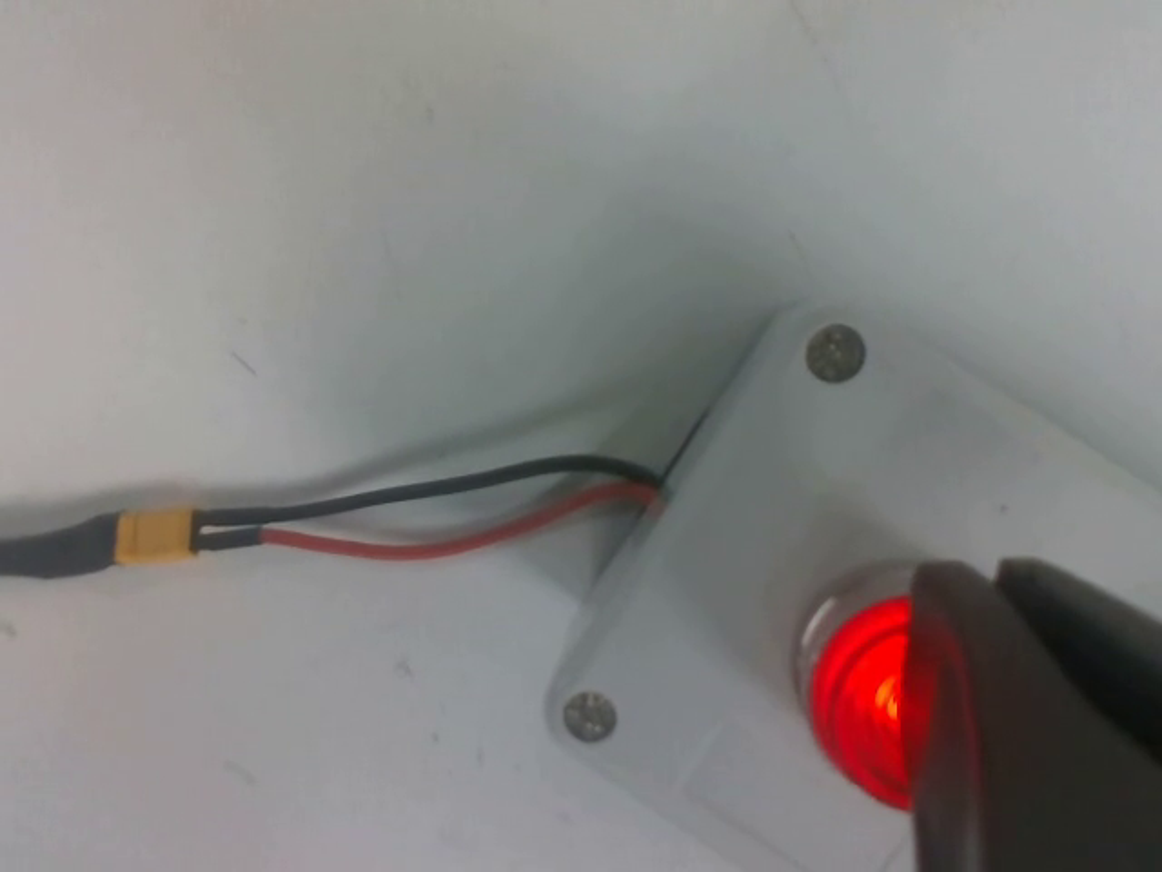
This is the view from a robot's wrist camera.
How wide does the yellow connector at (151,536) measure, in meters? 0.010 meters, roughly.
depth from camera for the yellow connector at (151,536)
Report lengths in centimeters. Approximately 21.6 centimeters.
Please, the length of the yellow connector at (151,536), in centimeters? It's about 1.5 centimeters long.
